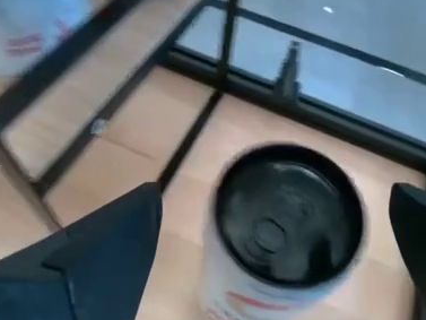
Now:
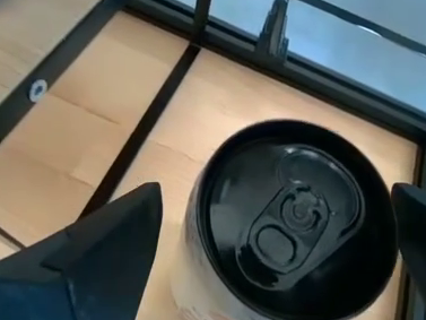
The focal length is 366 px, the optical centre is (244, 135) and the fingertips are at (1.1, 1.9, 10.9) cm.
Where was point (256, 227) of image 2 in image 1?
[255, 220]
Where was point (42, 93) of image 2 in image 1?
[99, 128]
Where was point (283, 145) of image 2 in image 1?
[279, 162]
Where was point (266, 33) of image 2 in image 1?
[280, 78]
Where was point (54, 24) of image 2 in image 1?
[111, 77]
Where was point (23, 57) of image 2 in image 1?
[88, 102]
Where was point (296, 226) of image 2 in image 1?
[286, 219]
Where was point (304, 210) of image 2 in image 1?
[293, 208]
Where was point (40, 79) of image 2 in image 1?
[99, 117]
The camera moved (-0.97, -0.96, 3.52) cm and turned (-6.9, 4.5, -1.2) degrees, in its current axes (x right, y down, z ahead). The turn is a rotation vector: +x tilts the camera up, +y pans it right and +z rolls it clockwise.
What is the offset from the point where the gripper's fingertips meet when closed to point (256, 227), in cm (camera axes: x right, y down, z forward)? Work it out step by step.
In image 1: (255, 220)
Lens distortion: small
Without the rotation = (255, 220) rotated by (6.9, -4.5, 1.2) degrees = (225, 175)
Parallax in y = 175 - 227 = -52 px
Pixels from centre = 175 - 135 = 40 px
Depth = (focal length · move down - pixels from centre · move ahead) / parallax = (366 · (-0.96) - 40 · 3.52) / (-52) = (-351.36 - 140.8) / (-52) = -492.16 / (-52) = 9.5 cm
Right of the camera = (x - centre x) · depth / focal length = (256 - 244) · 9.5 / 366 = 0.3 cm
Down from the camera = (y - centre y) · depth / focal length = (227 - 135) · 9.5 / 366 = 2.4 cm
Offset = (right, down, depth) - fingertips = (0.3, 2.4, 9.5) - (1.1, 1.9, 10.9) = (-0.8, 0.5, -1.4) cm
Between the fingers? yes
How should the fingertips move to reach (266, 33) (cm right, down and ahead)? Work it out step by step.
In image 1: (280, 78)
Lens distortion: small
Without the rotation = (280, 78) rotated by (6.9, -4.5, 1.2) degrees = (253, 33)
Parallax in x = 253 - 266 = -13 px
Pixels from centre = 253 - 244 = 9 px
Depth = (focal length · move right - pixels from centre · move ahead) / parallax = (366 · (-0.97) - 9 · 3.52) / (-13) = (-355.02 - 31.68) / (-13) = -386.7 / (-13) = 29.7 cm
Right of the camera = (x - centre x) · depth / focal length = (266 - 244) · 29.7 / 366 = 1.8 cm
Down from the camera = (y - centre y) · depth / focal length = (33 - 135) · 29.7 / 366 = -8.3 cm
Offset = (right, down, depth) - fingertips = (1.8, -8.3, 29.7) - (1.1, 1.9, 10.9) = (0.7, -10.2, 18.8) cm
Between the fingers? no
